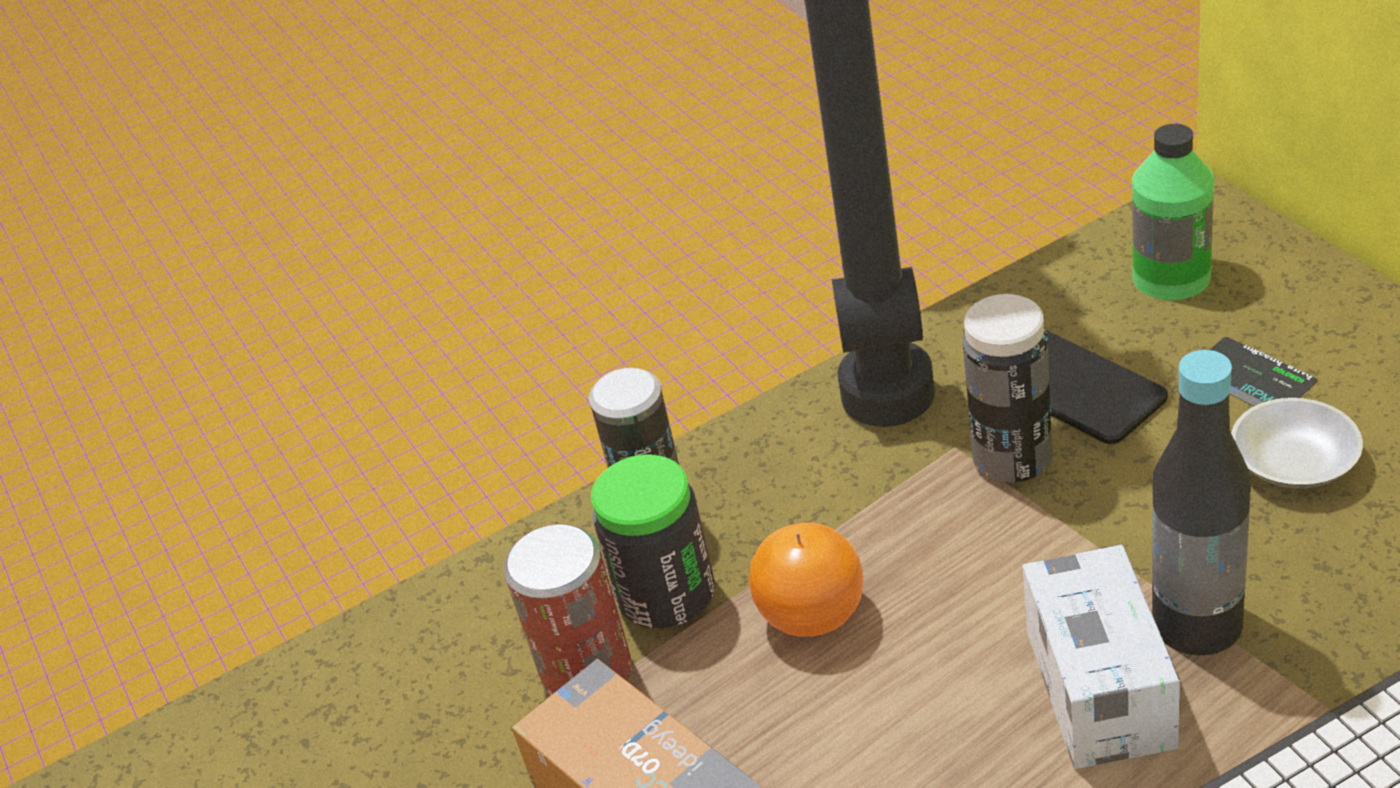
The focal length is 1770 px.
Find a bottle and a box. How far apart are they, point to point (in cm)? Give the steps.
Bottle: pixel (1201, 516), depth ≈ 109.9 cm
Box: pixel (1101, 657), depth ≈ 111.0 cm
Offset in the image plane ≈ 10.7 cm
Depth offset = 111.0 - 109.9 = 1.1 cm
Distance = √(offset in the image plane² + depth offset²) = √(10.7² + 1.1²) = 10.8 cm
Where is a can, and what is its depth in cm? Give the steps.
Location: (565, 604)
Edge pixels: (542, 528), (583, 669)
Apparent span = √((583 - 542)² + (669 - 528)²) = 147 px
Real span ≈ 10.1 cm
Depth = focal length · real span / apparent span = 1770 · 10.1 / 147 = 121.6 cm
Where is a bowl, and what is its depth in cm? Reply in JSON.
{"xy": [1297, 442], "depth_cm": 131.3}
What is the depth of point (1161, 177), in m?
1.399
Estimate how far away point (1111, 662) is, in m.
1.106
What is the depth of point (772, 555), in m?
1.221
